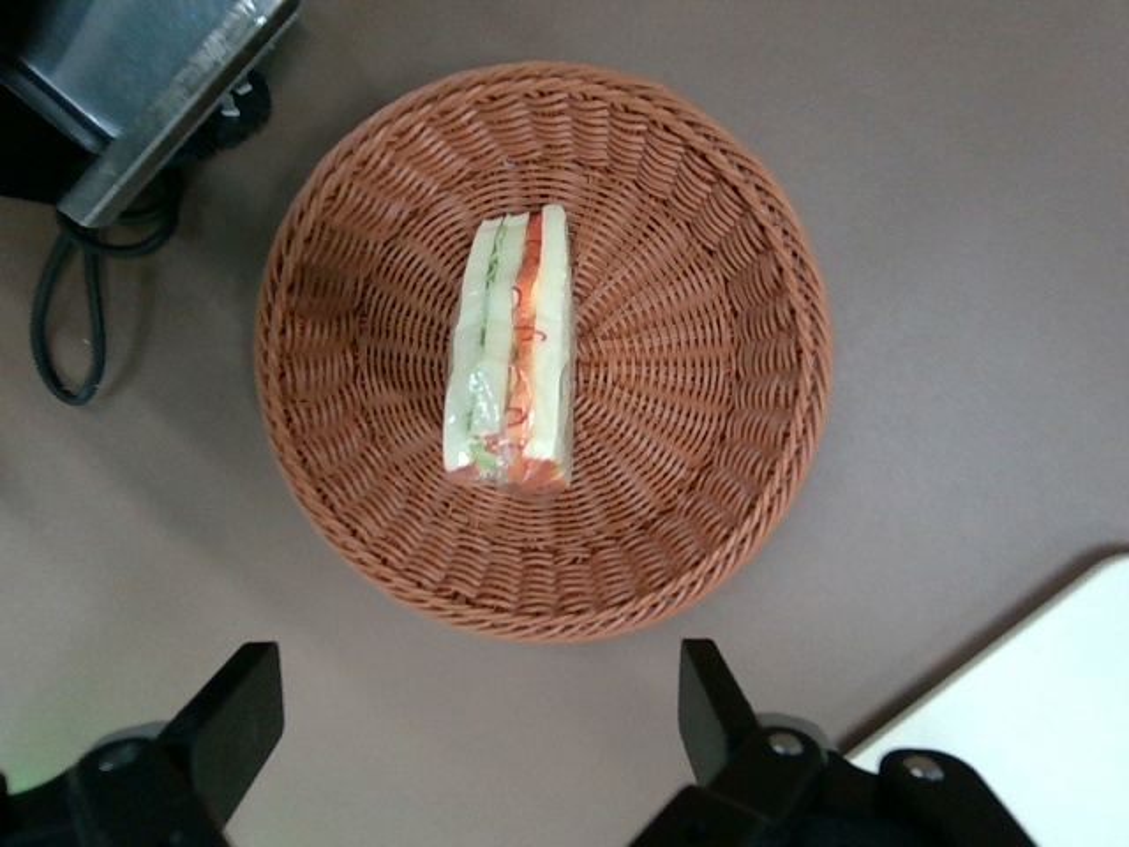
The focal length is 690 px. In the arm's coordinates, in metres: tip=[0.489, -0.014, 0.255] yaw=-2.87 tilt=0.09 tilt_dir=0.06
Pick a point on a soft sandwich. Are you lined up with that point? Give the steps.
Soft sandwich: pixel (512, 348)
Going straight down, the gripper lands at: (581, 464)
Offset right in the picture ≈ -0.023 m
Offset up in the picture ≈ 0.069 m
Picture right, in the arm's axes = (cos(yaw), sin(yaw)) = (cos(-2.87), sin(-2.87)) = (-0.963, -0.268)
Picture up, in the arm's axes = (-sin(yaw), cos(yaw)) = (0.268, -0.963)
Move = offset right · picture right + offset up · picture up = -0.023 · (-0.963, -0.268) + 0.069 · (0.268, -0.963) = (0.041, -0.060) m
New position = tip + move = (0.489, -0.014) + (0.041, -0.060) = (0.530, -0.074) m
Distance to move = √(0.041² + (-0.060)²) = 0.073 m
Lined up (within 0.02 m)? 0.073 ≥ 0.02, so no
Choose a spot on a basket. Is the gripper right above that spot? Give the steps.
Basket: pixel (725, 212)
Going straight down, the gripper lands at: (581, 464)
Offset right in the picture ≈ 0.075 m
Offset up in the picture ≈ 0.133 m
Picture right, in the arm's axes = (cos(yaw), sin(yaw)) = (cos(-2.87), sin(-2.87)) = (-0.963, -0.268)
Picture up, in the arm's axes = (-sin(yaw), cos(yaw)) = (0.268, -0.963)
Move = offset right · picture right + offset up · picture up = 0.075 · (-0.963, -0.268) + 0.133 · (0.268, -0.963) = (-0.037, -0.148) m
New position = tip + move = (0.489, -0.014) + (-0.037, -0.148) = (0.452, -0.162) m
Distance to move = √((-0.037)² + (-0.148)²) = 0.153 m
Lined up (within 0.02 m)? 0.153 ≥ 0.02, so no
